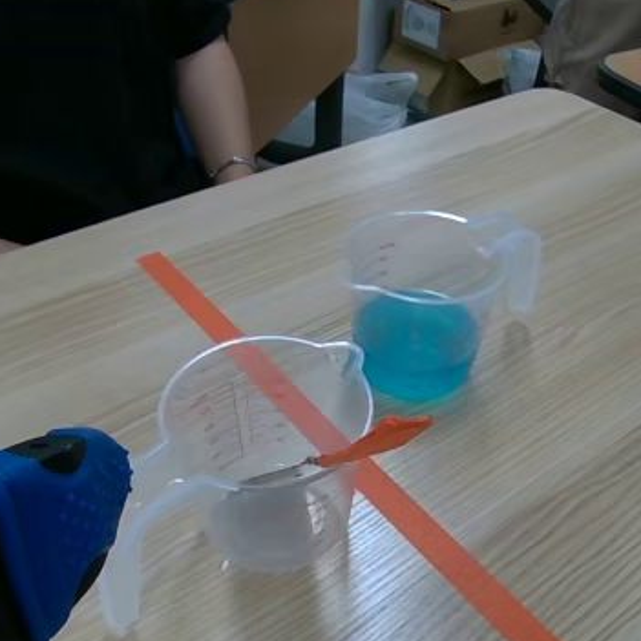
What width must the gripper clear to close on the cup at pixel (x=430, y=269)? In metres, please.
Around 0.108 meters

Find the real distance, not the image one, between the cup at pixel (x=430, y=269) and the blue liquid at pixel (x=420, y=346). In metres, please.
Around 0.074 meters

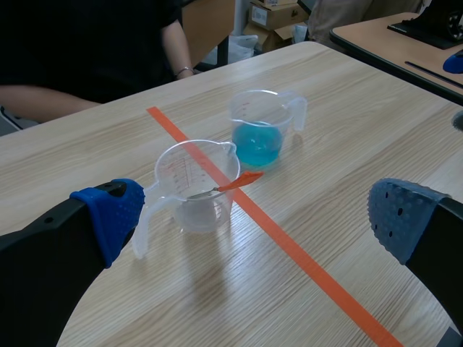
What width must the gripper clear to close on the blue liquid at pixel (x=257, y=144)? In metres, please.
Around 0.070 meters

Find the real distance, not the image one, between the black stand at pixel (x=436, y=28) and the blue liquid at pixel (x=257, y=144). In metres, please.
Around 0.906 meters

